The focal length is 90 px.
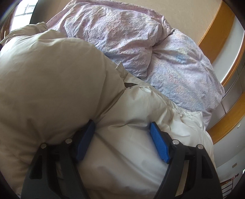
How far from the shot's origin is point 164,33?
313mm

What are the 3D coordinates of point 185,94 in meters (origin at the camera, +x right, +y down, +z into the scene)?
(0.278, -0.024, 0.348)

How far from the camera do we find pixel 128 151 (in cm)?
8.6

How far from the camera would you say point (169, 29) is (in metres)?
0.30

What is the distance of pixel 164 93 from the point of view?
0.37 m

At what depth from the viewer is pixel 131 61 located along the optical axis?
320 mm

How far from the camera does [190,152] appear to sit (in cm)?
5.6

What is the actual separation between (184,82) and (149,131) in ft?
1.10

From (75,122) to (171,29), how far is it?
0.49 metres

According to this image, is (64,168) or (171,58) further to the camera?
(171,58)

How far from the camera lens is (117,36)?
0.29m

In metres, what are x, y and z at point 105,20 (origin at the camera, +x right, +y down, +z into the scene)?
(-0.064, -0.309, 0.266)

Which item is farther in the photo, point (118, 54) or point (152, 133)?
point (118, 54)

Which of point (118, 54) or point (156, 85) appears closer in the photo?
point (118, 54)

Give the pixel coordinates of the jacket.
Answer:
[61,85]

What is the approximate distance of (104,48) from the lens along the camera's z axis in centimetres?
30.0

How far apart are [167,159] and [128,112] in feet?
0.23

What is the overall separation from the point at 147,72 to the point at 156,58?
3.24 inches
